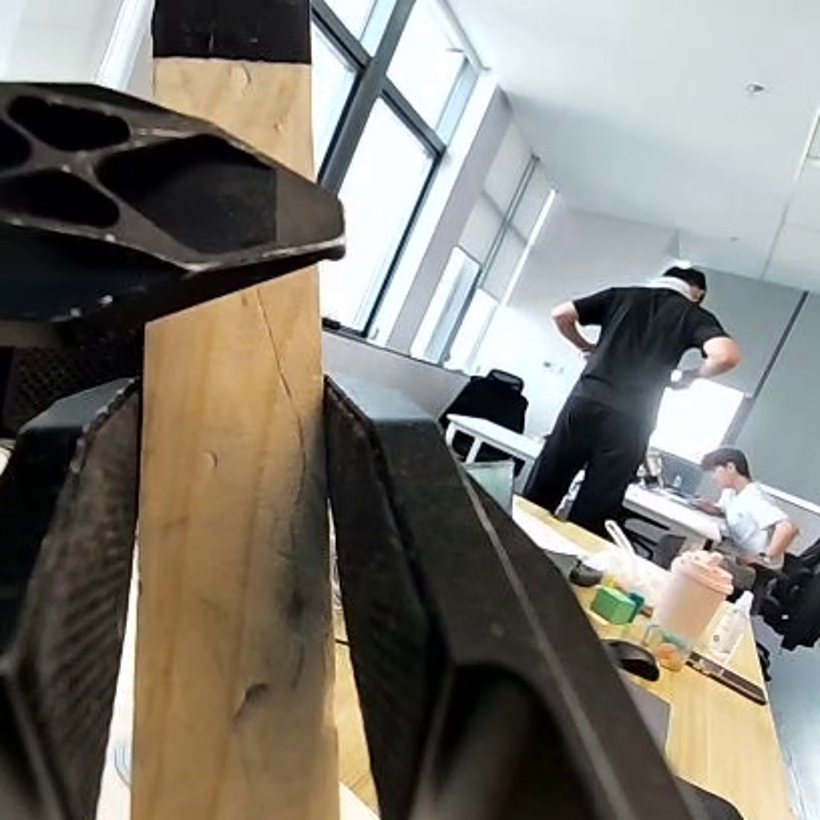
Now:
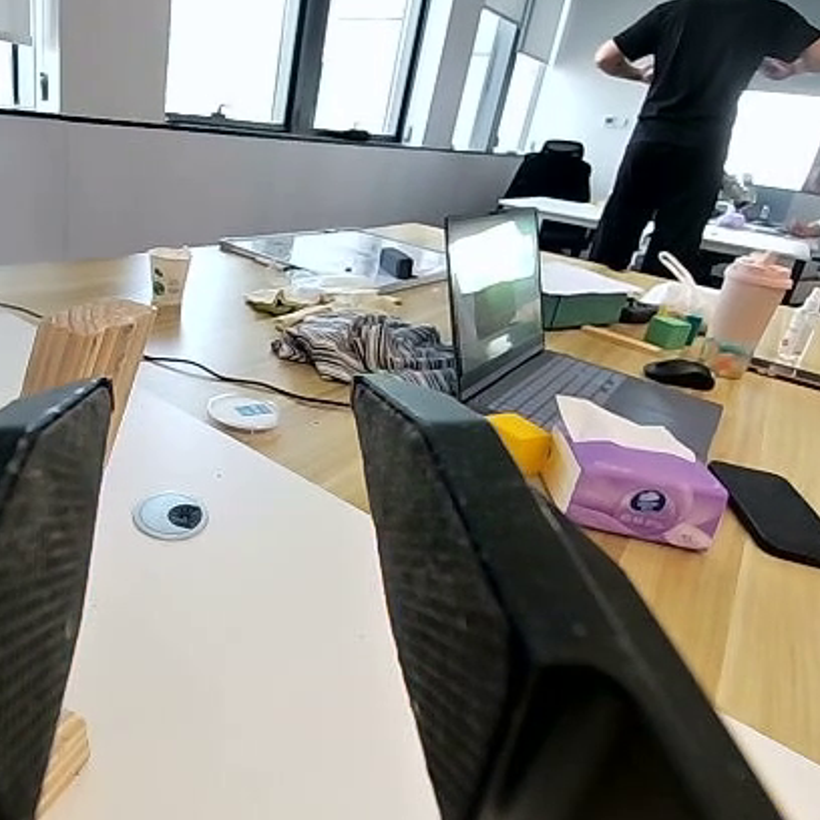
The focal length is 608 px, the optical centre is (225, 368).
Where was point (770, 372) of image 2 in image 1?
[703, 669]
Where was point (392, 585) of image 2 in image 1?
on the gripper
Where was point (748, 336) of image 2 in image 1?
[690, 632]
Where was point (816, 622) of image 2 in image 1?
out of view
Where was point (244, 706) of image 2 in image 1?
out of view
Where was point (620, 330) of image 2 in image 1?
hidden
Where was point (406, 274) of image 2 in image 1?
hidden
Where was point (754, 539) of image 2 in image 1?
out of view
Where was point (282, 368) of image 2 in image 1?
hidden
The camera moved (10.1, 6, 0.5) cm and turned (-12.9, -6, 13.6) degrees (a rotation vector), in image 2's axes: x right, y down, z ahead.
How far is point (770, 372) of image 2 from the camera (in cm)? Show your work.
In image 1: (703, 669)
Lens distortion: small
With the camera's turn undone = (703, 669) rotated by (12.9, 6, -13.6) degrees = (824, 407)
Parallax in x = 824 − 770 = 54 px
Pixels from centre = 824 − 225 = 599 px
Depth = (focal length × move right − pixels from centre × move ahead) / parallax = (608 × 10.1 − 599 × 0.5) / 54 = (6140.8 − 299.5) / 54 = 5841.3 / 54 = 108.2 cm
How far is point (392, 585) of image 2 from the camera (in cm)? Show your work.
In image 1: it moves with the camera, so can't triangulate
Depth by eye ≈ 8.2 cm
